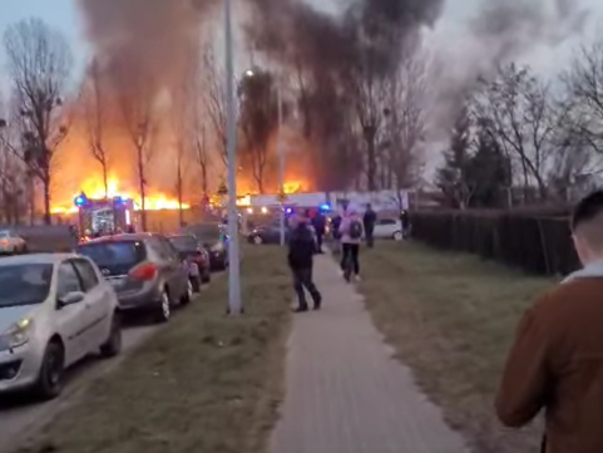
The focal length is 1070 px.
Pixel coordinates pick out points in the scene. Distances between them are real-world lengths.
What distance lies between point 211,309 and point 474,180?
41.7m

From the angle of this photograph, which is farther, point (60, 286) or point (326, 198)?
point (326, 198)

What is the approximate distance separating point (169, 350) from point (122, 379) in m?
1.98

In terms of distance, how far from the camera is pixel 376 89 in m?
69.2

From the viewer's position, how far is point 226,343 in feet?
42.0

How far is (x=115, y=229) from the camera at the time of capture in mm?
46337

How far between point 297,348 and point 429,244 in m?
31.7

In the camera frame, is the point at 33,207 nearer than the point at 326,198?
No

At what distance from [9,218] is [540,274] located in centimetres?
5919

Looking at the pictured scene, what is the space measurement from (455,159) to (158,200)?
19.7 metres

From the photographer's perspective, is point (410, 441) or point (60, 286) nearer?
point (410, 441)

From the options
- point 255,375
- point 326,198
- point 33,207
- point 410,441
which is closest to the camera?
point 410,441

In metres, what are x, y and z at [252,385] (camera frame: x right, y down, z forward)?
(-0.44, 1.43, 9.64)

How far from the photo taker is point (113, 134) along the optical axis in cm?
6509

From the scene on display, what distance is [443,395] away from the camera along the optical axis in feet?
29.6

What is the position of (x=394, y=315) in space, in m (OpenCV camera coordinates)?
(1.38, 1.32, 15.96)

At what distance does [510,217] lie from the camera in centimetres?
2614

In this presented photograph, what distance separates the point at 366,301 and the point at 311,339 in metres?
5.40

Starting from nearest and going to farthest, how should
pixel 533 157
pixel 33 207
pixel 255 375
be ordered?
pixel 255 375 < pixel 533 157 < pixel 33 207

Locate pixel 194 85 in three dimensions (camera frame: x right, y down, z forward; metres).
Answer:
(-6.51, -8.58, 65.38)

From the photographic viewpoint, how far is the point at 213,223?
37.7m

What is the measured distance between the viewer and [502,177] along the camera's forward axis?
5393 cm

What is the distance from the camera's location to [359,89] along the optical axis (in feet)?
226
